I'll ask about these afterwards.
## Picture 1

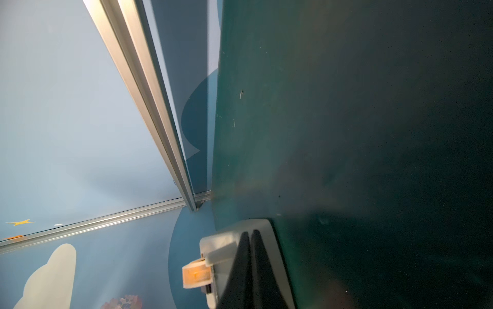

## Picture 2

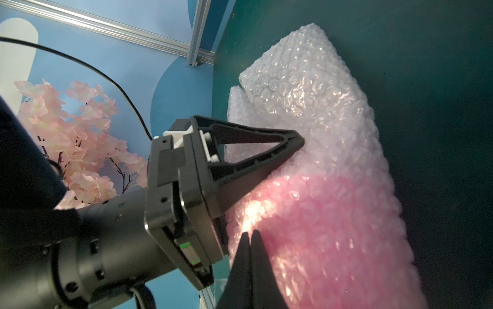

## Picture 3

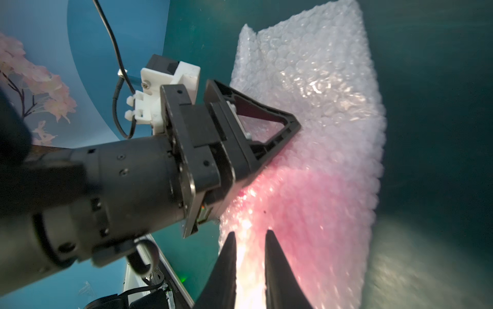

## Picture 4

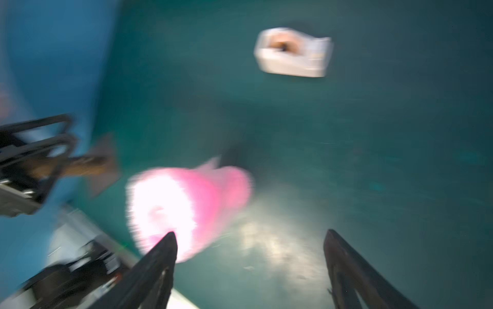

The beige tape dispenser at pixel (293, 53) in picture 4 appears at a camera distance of 301 mm.
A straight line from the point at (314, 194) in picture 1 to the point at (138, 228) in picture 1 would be 829 mm long.
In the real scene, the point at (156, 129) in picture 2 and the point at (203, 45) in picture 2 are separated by 333 mm, point to point.
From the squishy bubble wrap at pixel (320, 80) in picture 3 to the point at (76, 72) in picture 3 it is 565 mm.
